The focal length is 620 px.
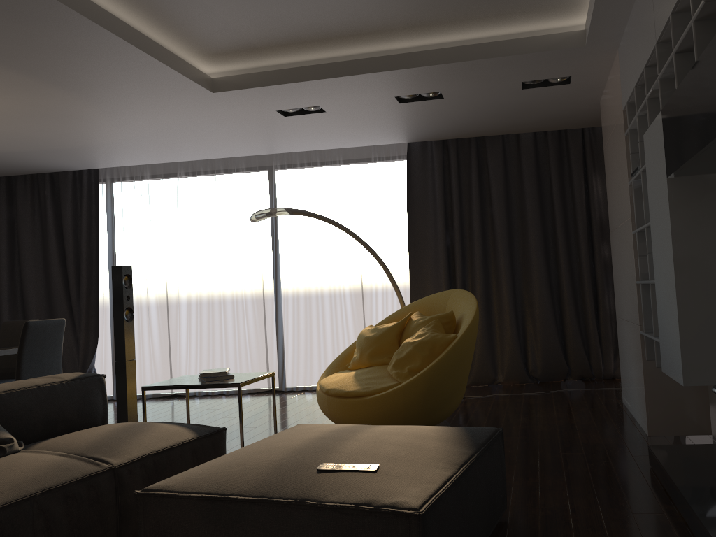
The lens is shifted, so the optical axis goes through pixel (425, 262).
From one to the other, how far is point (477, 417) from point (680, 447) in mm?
1860

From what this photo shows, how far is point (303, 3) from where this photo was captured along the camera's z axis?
3521mm

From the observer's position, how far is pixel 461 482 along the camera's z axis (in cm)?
209

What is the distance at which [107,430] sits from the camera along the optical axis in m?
2.86

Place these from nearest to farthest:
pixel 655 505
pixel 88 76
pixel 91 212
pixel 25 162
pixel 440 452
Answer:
pixel 440 452 < pixel 655 505 < pixel 88 76 < pixel 25 162 < pixel 91 212

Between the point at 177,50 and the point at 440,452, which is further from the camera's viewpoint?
the point at 177,50

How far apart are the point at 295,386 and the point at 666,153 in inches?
194

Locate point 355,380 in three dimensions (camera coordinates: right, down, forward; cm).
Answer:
(-49, 82, 428)

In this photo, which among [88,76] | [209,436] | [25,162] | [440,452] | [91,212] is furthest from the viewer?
[91,212]

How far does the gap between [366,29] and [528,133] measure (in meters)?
2.65

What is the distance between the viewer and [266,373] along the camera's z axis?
375 cm

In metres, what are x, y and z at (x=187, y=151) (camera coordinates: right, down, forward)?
(-2.31, -1.08, 5.99)

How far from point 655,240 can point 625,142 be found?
3.35ft

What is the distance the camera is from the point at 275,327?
22.0 feet

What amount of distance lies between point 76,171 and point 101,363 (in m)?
2.16

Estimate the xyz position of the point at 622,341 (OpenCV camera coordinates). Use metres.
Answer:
(1.53, 0.62, 4.79)

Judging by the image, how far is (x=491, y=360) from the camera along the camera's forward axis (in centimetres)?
624

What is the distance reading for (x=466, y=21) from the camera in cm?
389

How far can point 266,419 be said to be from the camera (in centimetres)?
520

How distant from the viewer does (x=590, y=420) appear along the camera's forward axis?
14.6 feet

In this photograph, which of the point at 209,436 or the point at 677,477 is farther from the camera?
the point at 209,436

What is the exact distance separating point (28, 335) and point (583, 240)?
4.71 metres
